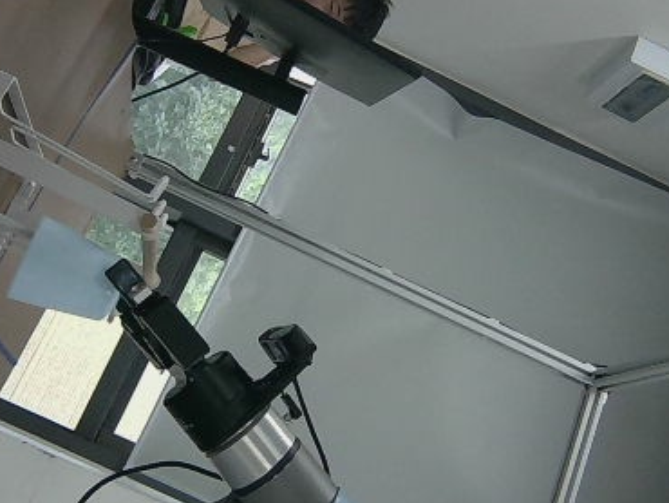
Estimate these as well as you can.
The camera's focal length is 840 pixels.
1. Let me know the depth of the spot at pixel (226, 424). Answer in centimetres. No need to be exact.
70
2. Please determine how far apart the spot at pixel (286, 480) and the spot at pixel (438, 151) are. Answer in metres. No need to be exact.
2.48
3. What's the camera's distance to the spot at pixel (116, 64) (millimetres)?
1051
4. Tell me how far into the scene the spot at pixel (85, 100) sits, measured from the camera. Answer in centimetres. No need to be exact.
99
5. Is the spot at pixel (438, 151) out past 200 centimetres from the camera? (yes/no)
Yes.
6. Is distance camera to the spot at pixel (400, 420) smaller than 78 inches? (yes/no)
No.
